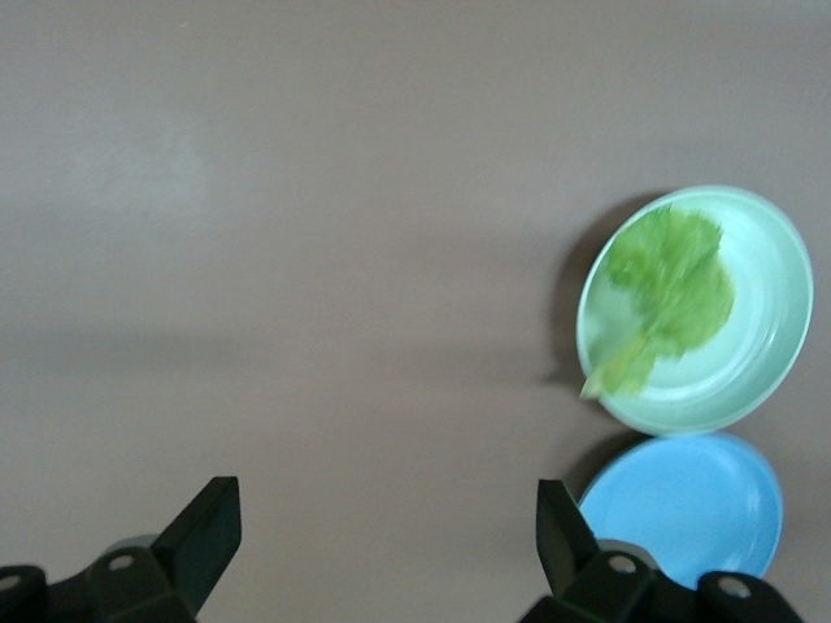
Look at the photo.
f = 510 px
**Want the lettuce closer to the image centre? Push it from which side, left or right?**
right

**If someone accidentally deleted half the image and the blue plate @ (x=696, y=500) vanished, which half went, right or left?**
right

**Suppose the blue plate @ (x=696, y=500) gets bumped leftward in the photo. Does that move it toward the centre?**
yes

